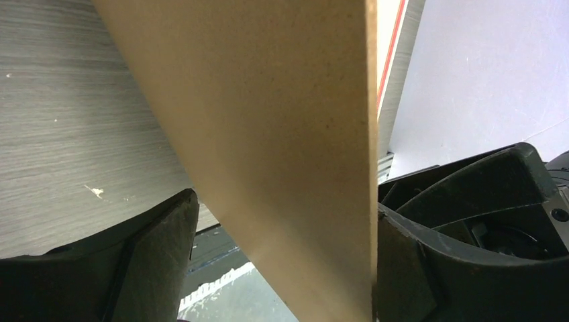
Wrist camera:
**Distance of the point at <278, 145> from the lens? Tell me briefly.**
About 10.9 cm from the camera.

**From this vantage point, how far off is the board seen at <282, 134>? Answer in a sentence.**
The camera is 10.3 cm from the board seen at <282, 134>.

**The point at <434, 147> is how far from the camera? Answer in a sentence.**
The camera is 85.3 cm from the point at <434, 147>.

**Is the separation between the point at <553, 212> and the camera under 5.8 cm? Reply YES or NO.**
NO

